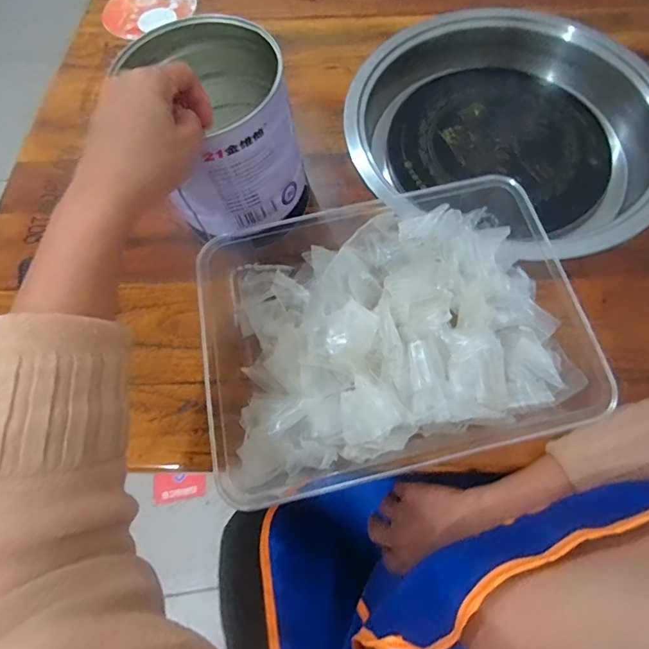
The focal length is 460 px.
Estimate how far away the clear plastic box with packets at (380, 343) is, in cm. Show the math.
Edge pixels: (206, 410), (585, 314)
Physical size ≈ 35.5 cm
Size in the image = √((585 - 206)² + (410 - 314)²) = 391 px
Distance = focal length × physical size / size in the image = 460 × 35.5 / 391 = 41.8 cm
